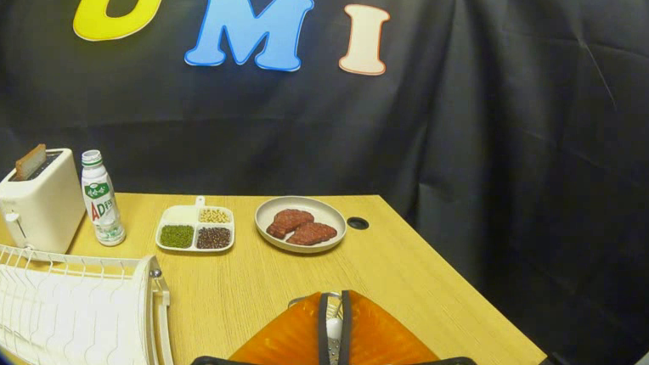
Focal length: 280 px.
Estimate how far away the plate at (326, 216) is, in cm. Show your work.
Real size ≈ 20.1 cm
Edges: (256, 215), (345, 233)
Size in pixels = √((345 − 256)² + (233 − 215)²) = 91 px
Depth = focal length × real size ÷ size in pixels = 280 × 20.1 ÷ 91 = 61.8 cm
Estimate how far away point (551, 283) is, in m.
0.617
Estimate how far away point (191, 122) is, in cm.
70.9
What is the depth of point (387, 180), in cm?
105.3
